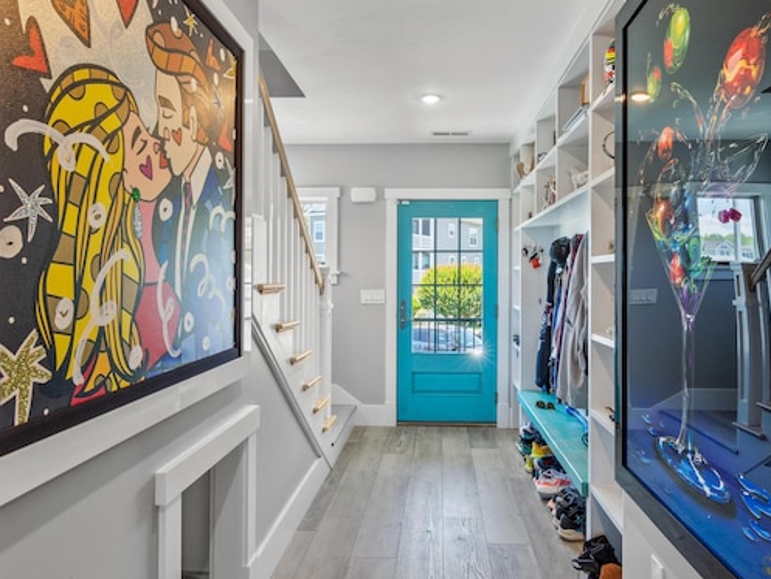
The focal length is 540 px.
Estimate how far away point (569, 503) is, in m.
2.865
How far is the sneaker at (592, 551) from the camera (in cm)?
220.7
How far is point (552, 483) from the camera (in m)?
3.230
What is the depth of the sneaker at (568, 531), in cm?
271.5
